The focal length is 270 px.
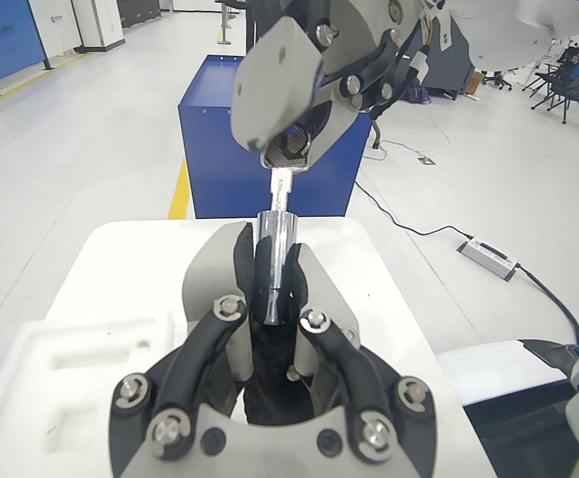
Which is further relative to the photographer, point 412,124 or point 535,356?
point 412,124

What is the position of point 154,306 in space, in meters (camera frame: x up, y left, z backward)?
(-0.110, 0.220, -0.427)

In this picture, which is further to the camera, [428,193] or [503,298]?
[428,193]

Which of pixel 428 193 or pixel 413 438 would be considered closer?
pixel 413 438

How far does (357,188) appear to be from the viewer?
2059 millimetres

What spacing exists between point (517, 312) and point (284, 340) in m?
1.662

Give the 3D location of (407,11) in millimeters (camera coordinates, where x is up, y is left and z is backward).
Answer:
(116, -60, -139)

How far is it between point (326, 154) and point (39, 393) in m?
0.644

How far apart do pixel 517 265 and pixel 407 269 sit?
0.602 metres

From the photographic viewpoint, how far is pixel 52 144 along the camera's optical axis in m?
2.068

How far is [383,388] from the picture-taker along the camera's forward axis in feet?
0.244

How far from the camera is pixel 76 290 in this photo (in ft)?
1.409

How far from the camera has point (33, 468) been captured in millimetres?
227

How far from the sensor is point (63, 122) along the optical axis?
2.390m

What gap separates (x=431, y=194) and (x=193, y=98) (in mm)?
2009

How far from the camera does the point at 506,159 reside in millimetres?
2776

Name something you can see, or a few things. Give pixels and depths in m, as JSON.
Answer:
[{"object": "chrome lock cylinder", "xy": [276, 264], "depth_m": 0.113}]

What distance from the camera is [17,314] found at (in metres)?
0.983
